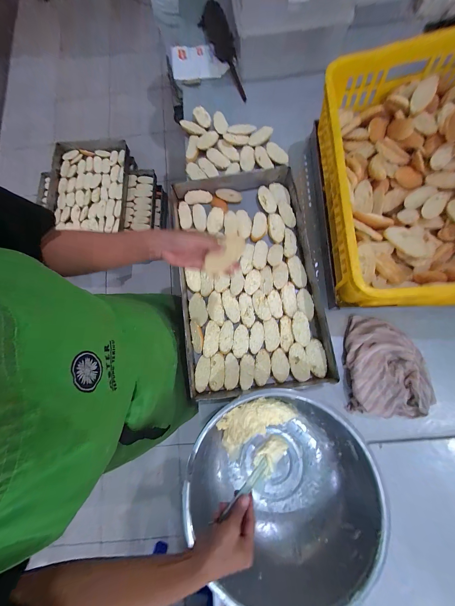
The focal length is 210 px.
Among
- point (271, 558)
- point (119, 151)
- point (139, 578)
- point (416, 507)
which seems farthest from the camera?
point (119, 151)

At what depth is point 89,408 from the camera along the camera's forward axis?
0.589 feet

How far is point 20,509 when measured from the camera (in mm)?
141

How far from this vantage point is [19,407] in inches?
4.92

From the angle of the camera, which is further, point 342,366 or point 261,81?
point 261,81

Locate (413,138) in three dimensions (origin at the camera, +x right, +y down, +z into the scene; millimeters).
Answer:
(468, -414, 532)

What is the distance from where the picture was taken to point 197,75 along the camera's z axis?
84.5 centimetres

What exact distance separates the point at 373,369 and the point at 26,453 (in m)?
0.640

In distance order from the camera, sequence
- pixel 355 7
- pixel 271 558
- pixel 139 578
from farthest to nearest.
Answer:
pixel 355 7 > pixel 271 558 > pixel 139 578

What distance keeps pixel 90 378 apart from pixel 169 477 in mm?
1214

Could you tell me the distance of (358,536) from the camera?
41.9 cm

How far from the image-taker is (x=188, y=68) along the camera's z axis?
33.38 inches

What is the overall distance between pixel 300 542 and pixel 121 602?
386 millimetres

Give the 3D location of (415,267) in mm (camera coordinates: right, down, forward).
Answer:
(430, -81, 485)

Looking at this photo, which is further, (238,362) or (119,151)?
(119,151)

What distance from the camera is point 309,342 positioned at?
56.8 centimetres

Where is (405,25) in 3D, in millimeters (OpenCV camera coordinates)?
(648, -1014, 771)

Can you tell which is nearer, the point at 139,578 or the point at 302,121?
the point at 139,578

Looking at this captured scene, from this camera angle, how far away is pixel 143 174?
1.130 metres

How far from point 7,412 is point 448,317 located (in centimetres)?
81.3

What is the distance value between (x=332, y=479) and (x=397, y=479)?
0.602 ft

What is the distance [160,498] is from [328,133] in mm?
1590

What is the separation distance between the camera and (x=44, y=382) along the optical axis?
147mm
